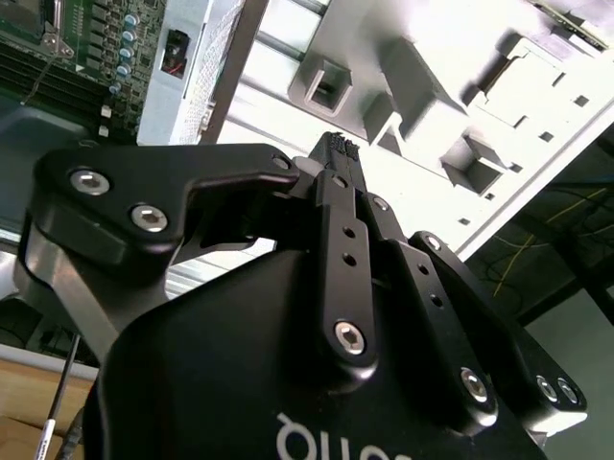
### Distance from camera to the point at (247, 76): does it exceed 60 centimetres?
no

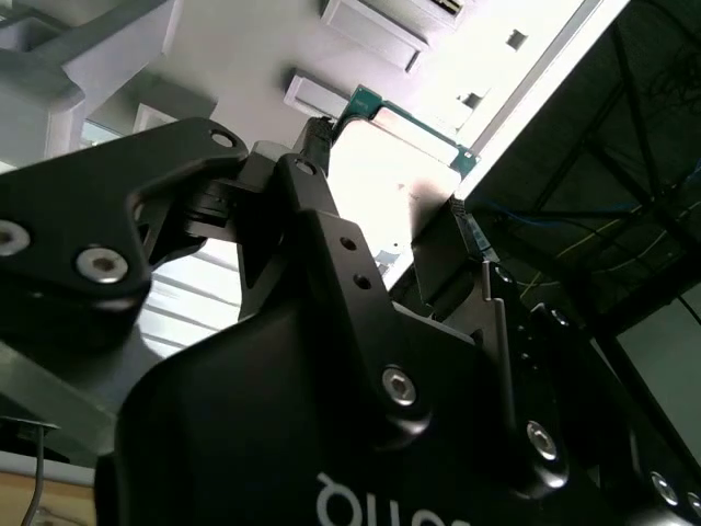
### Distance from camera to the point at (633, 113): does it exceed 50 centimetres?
yes

